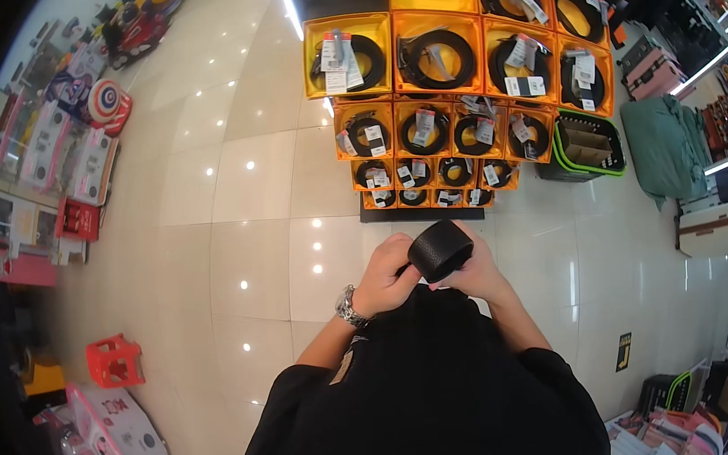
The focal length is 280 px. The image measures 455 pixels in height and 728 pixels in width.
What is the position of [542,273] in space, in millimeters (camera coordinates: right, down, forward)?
(1063, 274, 1388)

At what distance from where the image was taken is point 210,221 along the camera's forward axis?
5.828ft

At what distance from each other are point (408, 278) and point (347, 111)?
52.7 cm

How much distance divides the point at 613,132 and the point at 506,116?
122.9cm

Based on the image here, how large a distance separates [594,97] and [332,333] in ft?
2.109

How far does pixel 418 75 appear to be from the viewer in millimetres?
402

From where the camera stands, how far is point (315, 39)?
0.421m

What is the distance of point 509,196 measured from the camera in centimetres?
147.2

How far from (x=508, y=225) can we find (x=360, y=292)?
136.9 cm

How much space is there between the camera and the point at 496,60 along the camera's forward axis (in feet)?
1.225

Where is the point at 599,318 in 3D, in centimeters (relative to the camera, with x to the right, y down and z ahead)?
(162.7, 63.3, 131.9)

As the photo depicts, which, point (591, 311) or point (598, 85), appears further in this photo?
point (591, 311)

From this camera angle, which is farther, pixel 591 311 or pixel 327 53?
pixel 591 311

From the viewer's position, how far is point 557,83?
1.179ft

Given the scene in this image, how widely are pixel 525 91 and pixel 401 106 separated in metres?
0.336

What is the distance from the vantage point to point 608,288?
4.453 ft

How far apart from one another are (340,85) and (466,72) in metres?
0.215

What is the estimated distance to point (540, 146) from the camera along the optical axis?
2.112 ft

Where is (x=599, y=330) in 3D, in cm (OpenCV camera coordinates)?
(161.0, 70.5, 128.3)

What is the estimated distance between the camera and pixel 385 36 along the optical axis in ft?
1.279
